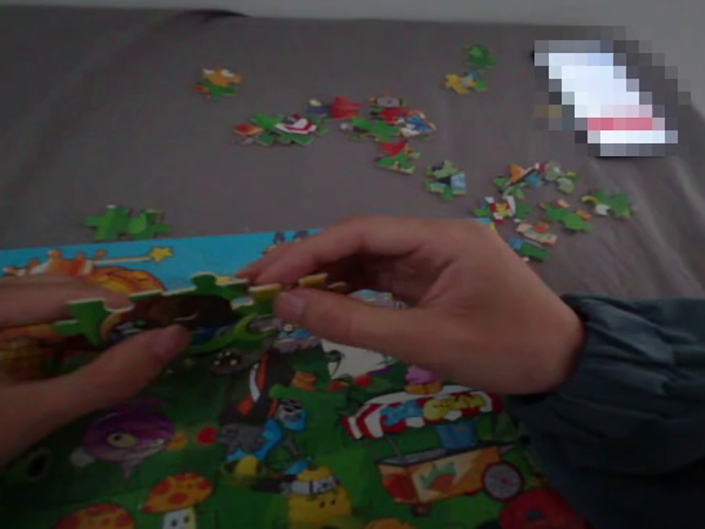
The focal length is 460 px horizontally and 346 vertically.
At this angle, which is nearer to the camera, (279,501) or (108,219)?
(279,501)

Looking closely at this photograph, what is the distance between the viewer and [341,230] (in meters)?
0.16

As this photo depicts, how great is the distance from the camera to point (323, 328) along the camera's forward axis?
0.16 metres

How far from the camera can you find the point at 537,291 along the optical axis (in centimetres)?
15.7

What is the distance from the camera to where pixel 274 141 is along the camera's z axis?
30.2cm

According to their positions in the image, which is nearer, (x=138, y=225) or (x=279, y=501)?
(x=279, y=501)

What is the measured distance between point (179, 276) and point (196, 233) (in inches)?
1.53

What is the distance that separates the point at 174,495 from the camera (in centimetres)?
20.2

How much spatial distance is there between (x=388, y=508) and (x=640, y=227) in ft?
0.90

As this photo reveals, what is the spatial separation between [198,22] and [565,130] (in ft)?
1.00

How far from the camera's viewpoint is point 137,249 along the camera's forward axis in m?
0.26

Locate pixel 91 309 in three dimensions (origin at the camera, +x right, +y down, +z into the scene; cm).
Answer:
(-8.2, 1.8, 15.8)

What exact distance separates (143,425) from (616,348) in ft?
0.65

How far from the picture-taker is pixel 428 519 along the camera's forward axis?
0.21 m

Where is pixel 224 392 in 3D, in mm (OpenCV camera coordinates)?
(-57, 77, 225)

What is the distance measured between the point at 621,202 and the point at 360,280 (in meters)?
0.23

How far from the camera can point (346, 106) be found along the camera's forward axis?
32.7 centimetres

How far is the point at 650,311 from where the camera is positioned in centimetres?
18.1

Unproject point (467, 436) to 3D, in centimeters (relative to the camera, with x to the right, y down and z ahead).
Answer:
(5.7, 10.9, 22.6)

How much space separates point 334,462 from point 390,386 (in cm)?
4.9
